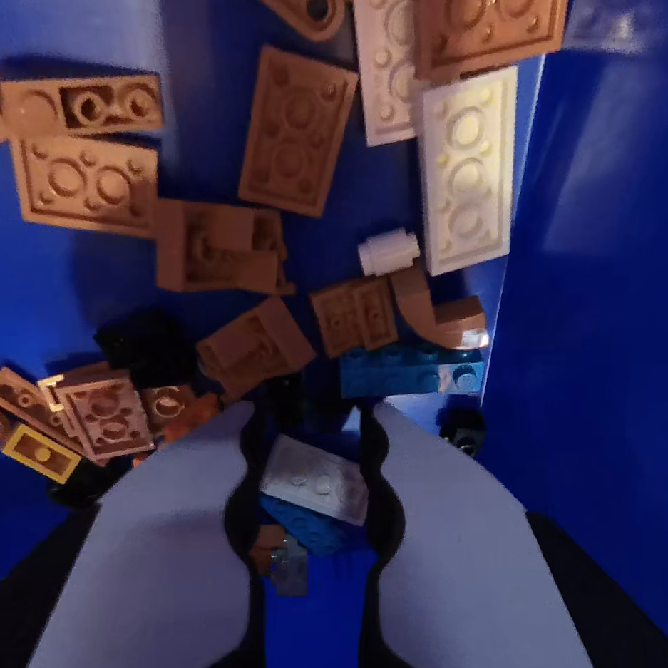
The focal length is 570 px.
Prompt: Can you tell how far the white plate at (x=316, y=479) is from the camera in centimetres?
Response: About 14.7 cm

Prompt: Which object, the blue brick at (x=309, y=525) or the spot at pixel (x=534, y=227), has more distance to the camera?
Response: The blue brick at (x=309, y=525)

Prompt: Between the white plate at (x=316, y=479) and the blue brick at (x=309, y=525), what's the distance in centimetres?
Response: About 1.9 cm

